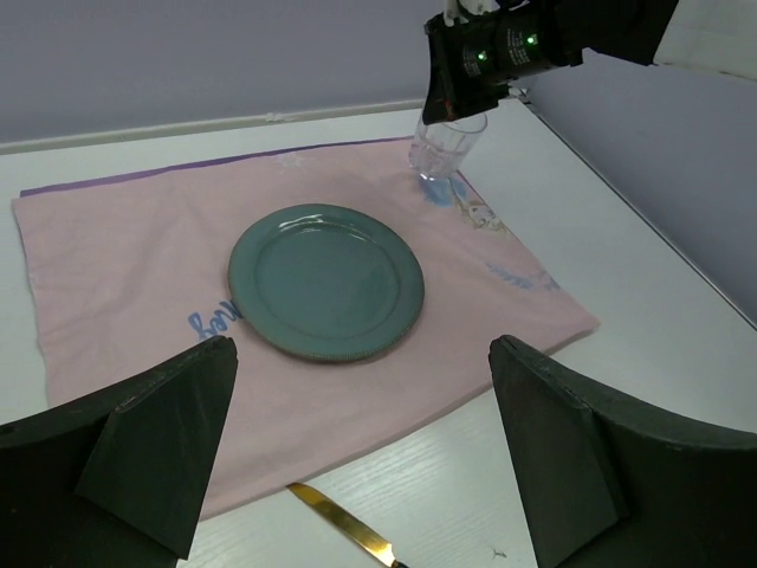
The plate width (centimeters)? approx. 21.7 centimetres
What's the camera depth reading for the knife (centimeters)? approx. 38.9 centimetres
